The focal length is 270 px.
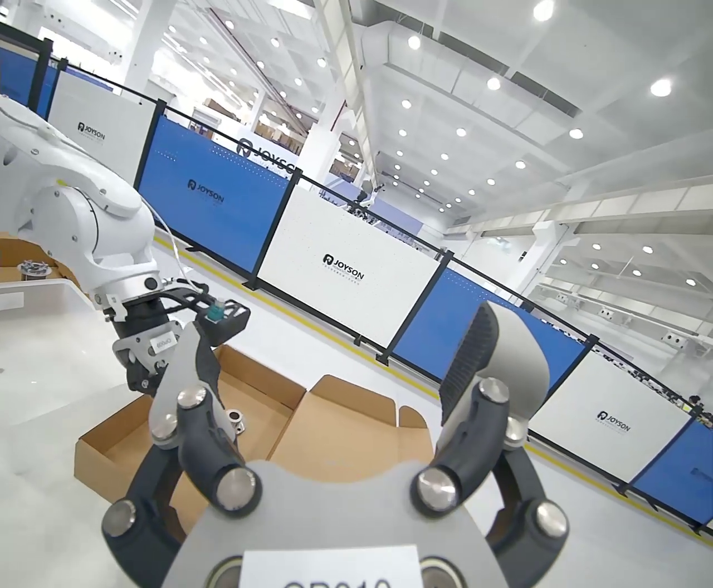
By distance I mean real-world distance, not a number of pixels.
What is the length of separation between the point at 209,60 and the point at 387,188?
3805 millimetres

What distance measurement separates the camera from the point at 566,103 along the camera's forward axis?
8.626ft

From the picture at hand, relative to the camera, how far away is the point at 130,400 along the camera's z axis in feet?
1.30

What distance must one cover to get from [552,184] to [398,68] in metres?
2.79

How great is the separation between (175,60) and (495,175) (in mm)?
5473

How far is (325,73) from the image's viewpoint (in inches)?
142.61

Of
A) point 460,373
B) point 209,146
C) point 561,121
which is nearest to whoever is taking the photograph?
point 460,373

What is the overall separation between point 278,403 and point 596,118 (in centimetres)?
391.6

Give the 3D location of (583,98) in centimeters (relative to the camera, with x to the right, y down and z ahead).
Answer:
(229.9, -185.8, 240.7)

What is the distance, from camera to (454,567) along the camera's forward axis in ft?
0.15

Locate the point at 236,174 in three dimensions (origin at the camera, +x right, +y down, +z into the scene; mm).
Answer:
(-622, -614, 1440)

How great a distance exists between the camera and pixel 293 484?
5.8 cm

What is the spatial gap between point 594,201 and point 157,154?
15.282ft

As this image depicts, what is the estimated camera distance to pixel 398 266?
1435 millimetres

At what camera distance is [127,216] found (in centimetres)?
27.7

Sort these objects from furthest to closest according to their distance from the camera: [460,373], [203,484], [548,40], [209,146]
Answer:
[548,40] → [209,146] → [460,373] → [203,484]

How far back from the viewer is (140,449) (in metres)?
0.35

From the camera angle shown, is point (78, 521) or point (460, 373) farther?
point (78, 521)

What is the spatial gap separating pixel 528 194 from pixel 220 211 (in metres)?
4.92

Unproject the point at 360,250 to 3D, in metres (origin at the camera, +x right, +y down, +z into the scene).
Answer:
(0.050, -0.192, 1.450)

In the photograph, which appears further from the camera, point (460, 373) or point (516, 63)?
point (516, 63)

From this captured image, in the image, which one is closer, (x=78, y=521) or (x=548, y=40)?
(x=78, y=521)

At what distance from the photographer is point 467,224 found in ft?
18.55
